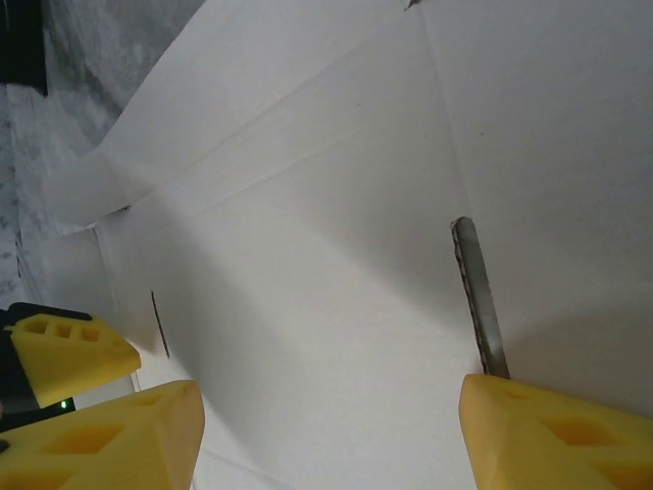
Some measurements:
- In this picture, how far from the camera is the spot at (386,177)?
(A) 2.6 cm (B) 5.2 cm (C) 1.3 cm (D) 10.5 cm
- (D)
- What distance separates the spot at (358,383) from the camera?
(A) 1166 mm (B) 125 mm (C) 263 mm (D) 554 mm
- (B)
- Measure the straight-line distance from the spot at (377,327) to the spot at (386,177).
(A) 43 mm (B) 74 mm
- (A)
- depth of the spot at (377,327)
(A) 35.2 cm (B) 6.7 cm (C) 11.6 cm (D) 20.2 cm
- (C)
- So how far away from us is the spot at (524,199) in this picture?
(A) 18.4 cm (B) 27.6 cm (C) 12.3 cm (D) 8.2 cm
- (D)
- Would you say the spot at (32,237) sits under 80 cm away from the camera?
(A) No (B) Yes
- (B)
